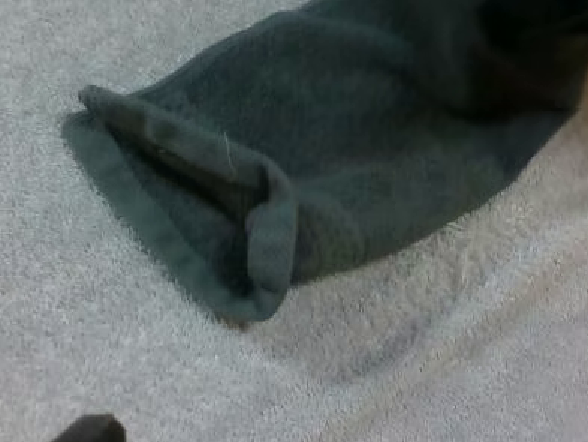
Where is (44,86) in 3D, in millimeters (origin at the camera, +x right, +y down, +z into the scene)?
(-114, -61, 426)

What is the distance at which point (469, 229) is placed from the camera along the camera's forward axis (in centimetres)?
45.7

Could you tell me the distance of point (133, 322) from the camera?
15.25 inches

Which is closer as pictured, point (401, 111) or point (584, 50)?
point (584, 50)

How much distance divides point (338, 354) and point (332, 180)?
0.274 feet

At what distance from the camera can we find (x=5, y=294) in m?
0.378

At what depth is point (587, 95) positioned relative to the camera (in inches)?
20.52

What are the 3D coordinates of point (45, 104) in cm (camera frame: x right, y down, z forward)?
(-11.2, -5.3, 42.2)

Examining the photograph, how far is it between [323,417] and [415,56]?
7.65 inches

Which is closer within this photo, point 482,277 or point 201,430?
point 201,430

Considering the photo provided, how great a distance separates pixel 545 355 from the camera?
437mm

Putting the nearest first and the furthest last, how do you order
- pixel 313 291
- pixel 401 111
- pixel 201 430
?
1. pixel 201 430
2. pixel 313 291
3. pixel 401 111

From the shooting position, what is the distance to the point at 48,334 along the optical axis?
1.232 feet

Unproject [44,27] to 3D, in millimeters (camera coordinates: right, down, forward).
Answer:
(-117, -91, 440)

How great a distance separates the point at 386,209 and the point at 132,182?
0.385 feet

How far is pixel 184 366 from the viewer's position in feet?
1.262

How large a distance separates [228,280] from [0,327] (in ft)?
0.311

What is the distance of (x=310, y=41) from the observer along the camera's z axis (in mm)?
463

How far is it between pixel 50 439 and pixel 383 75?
0.241 meters

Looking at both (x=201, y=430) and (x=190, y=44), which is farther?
(x=190, y=44)

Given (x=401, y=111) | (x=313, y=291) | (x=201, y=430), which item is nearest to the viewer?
(x=201, y=430)

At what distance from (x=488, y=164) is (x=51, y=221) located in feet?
0.711

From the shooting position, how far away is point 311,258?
15.78 inches
